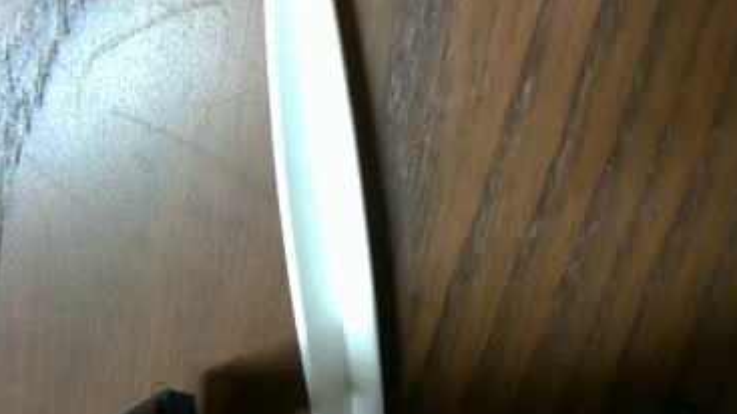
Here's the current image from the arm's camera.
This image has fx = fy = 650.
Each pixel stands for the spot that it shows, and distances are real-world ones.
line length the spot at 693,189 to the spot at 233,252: 0.065m
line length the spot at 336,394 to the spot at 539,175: 0.044m
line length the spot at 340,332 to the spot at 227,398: 0.022m
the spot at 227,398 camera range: 0.101m
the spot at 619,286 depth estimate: 0.090m
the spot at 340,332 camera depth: 0.095m
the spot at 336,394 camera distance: 0.097m
